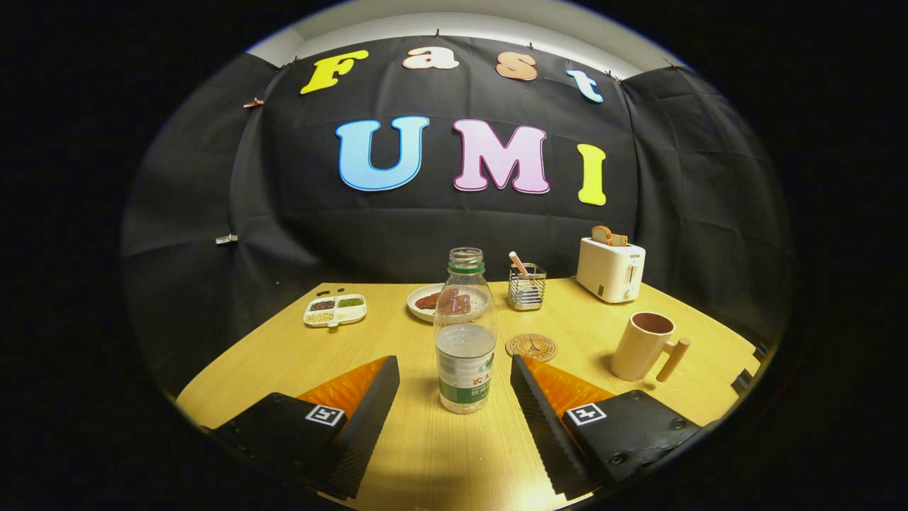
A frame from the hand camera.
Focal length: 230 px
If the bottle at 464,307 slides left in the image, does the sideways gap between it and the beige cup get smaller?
no
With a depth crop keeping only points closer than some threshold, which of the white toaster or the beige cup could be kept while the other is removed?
the beige cup
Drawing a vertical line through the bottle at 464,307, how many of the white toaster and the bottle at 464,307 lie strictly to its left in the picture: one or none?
none
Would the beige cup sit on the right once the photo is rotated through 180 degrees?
no
